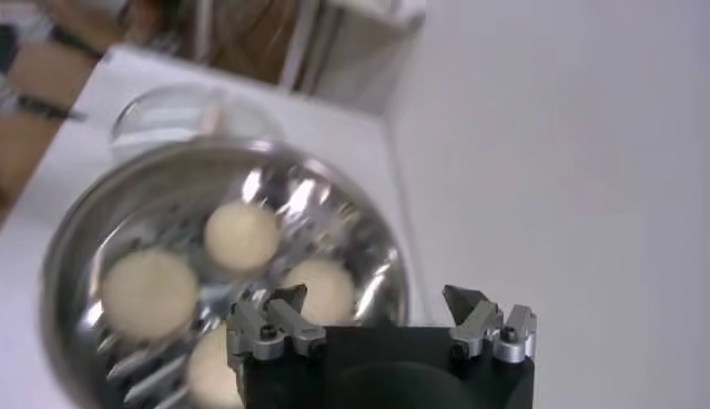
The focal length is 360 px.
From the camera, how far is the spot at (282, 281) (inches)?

15.3 inches.

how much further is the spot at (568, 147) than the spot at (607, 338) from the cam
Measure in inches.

3.3 inches.

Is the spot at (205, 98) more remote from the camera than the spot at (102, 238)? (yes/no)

Yes.

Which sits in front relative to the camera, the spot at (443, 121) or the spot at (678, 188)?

The spot at (678, 188).

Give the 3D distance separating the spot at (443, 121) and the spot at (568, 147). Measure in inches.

11.6 inches.

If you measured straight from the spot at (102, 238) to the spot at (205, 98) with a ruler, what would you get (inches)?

17.7 inches.

